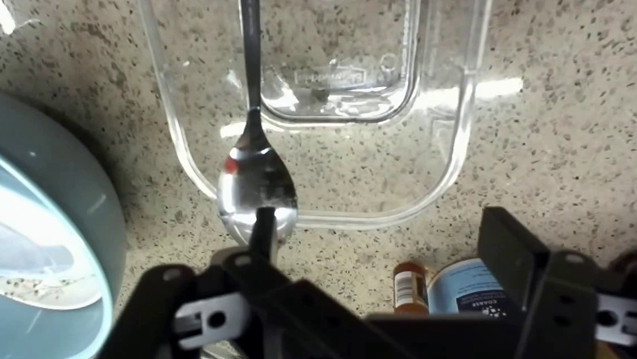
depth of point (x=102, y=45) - 0.25 m
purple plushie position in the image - purple plushie not visible
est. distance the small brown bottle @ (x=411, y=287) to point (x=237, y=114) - 0.17 m
